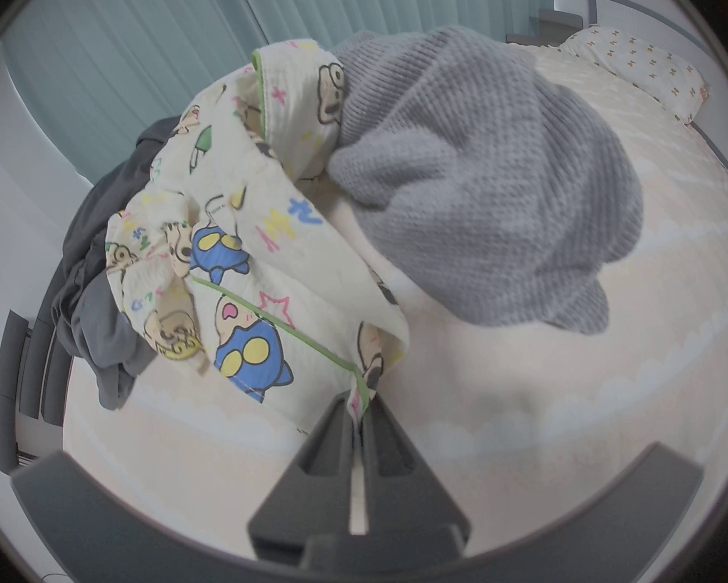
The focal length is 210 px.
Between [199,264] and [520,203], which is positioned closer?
[520,203]

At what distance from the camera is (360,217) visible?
0.369 feet

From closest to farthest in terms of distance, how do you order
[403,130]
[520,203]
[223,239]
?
[520,203] < [403,130] < [223,239]

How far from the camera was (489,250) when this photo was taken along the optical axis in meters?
0.063

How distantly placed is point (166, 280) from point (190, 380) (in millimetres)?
64

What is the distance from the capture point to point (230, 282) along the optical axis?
0.092m

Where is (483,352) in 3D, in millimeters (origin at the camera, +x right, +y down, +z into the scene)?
(49, 25, 81)

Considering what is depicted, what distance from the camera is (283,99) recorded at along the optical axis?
0.070m

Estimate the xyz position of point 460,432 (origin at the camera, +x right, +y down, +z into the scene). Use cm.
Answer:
(3.7, 5.3, 7.0)

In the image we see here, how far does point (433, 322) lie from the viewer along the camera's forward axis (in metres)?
0.091

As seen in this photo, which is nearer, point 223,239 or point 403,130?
point 403,130

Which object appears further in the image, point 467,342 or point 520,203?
point 467,342

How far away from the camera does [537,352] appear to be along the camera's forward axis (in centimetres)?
7.5

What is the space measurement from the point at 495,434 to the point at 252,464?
0.346ft

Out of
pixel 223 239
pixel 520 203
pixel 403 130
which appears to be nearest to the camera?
pixel 520 203

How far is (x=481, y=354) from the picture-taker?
8.1cm

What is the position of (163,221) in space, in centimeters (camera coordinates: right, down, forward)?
(-12.7, -4.4, 9.9)

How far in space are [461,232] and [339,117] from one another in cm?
9.2

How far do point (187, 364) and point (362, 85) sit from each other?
0.577 feet

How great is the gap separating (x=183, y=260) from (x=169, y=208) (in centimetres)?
4.2

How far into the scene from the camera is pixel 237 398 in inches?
3.68

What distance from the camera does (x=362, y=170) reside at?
0.290 ft

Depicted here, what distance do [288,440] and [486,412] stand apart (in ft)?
0.271
